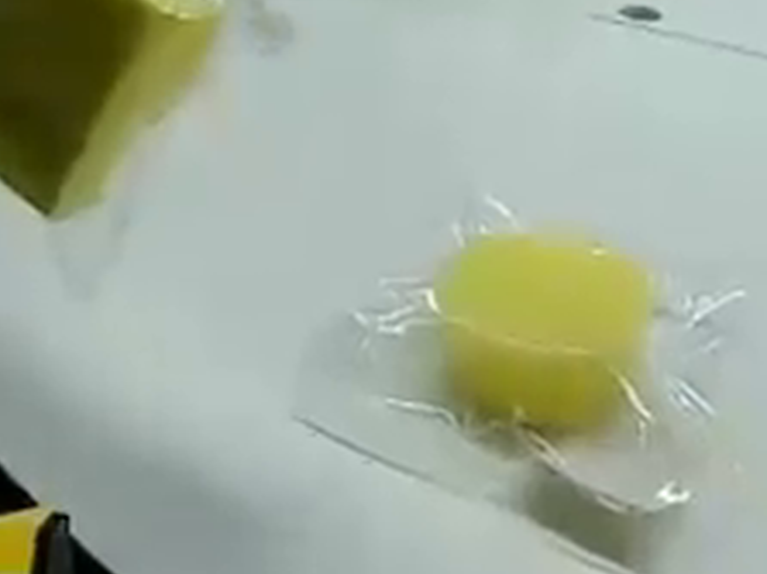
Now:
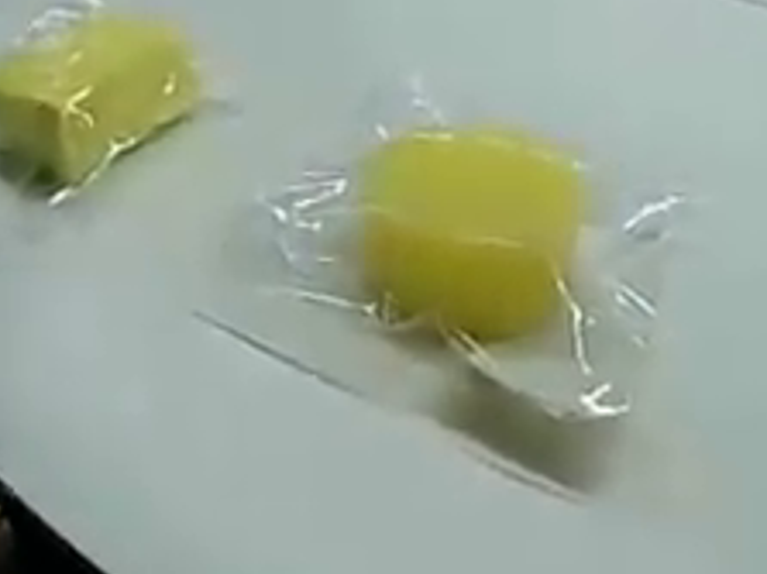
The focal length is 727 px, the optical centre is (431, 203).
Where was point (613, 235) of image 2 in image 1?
[674, 330]
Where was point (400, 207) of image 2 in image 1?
[479, 320]
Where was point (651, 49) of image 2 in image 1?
[709, 128]
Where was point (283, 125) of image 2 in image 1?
[360, 224]
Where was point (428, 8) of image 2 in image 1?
[492, 94]
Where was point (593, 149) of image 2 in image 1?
[655, 239]
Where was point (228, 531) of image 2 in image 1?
out of view
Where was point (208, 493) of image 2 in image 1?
out of view
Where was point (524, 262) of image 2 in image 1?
[594, 370]
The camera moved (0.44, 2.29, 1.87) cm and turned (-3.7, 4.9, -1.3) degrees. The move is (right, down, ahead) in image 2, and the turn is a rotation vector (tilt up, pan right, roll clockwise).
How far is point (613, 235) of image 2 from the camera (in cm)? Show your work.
Same point in image 1: (674, 330)
Lens distortion: too large to triangulate
Depth by eye ≈ 28.7 cm
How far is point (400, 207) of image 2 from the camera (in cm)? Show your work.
Same point in image 1: (479, 320)
Lens distortion: small
With the camera's turn undone = (479, 320) rotated by (3.7, -4.9, 1.3) degrees = (414, 272)
Parallax in y = 272 − 207 = 65 px
Pixels from centre = 272 − 203 = 69 px
Depth = (focal length × move down − pixels from centre × move ahead) / parallax = (727 × 2.29 − 69 × 1.87) / 65 = (1664.83 − 129.03) / 65 = 1535.8 / 65 = 23.6 cm
